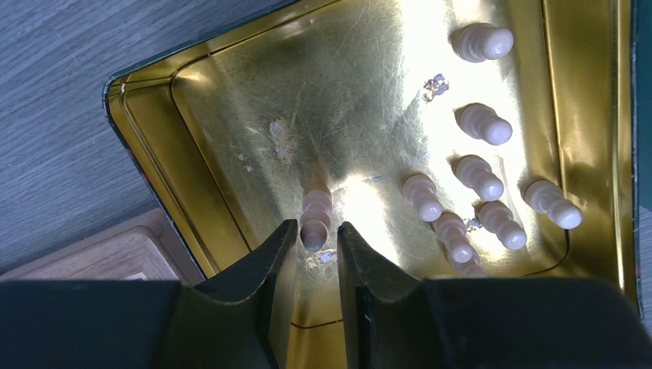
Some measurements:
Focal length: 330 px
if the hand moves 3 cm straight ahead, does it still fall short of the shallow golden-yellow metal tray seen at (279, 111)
yes
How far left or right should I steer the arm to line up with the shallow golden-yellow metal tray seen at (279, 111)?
left 1.8 cm
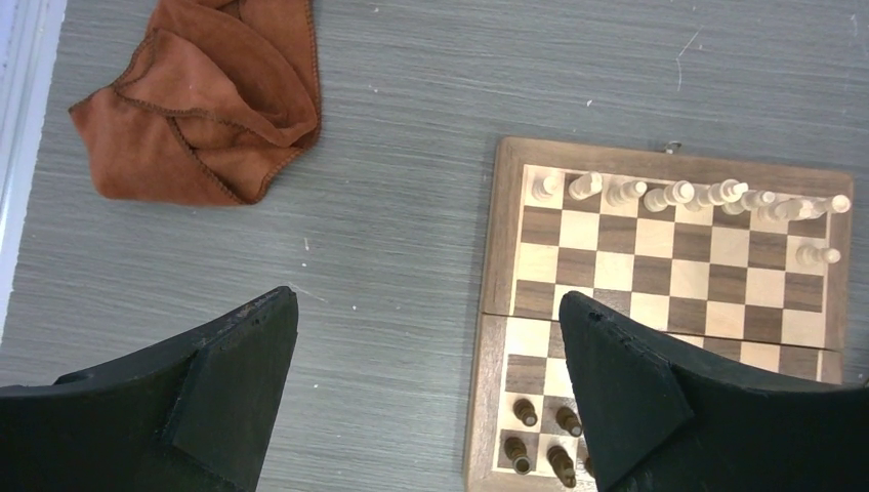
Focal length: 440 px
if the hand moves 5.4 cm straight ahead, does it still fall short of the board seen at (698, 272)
yes
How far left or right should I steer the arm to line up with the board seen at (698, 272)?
right 21.3 cm
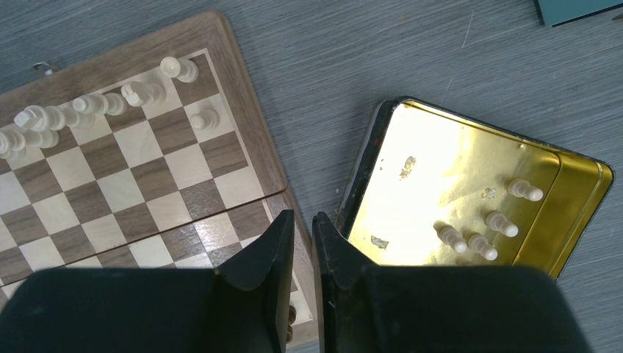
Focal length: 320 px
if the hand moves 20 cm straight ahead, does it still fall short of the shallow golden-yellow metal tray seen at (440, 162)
no
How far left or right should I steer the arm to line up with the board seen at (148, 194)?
left 12.7 cm
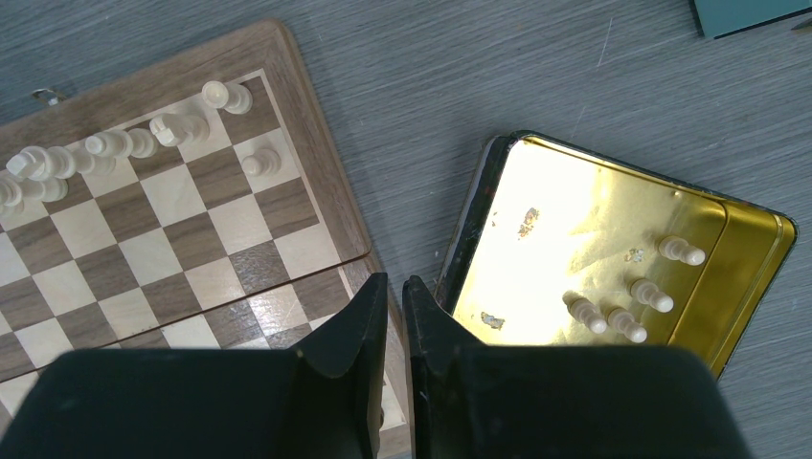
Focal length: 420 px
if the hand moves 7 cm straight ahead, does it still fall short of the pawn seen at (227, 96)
yes
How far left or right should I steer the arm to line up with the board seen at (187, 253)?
left 12.8 cm
